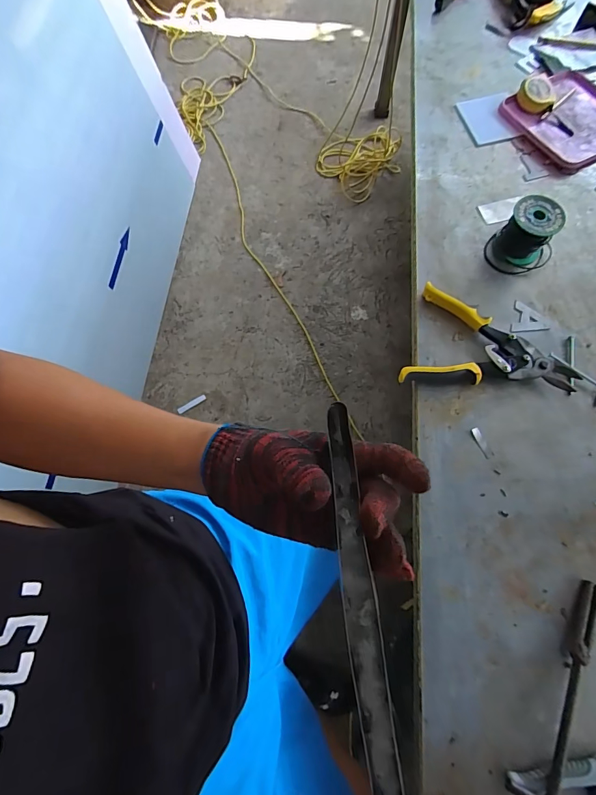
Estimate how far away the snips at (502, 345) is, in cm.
54.1
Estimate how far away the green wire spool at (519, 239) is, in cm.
58.1
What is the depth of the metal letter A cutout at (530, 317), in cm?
57.3
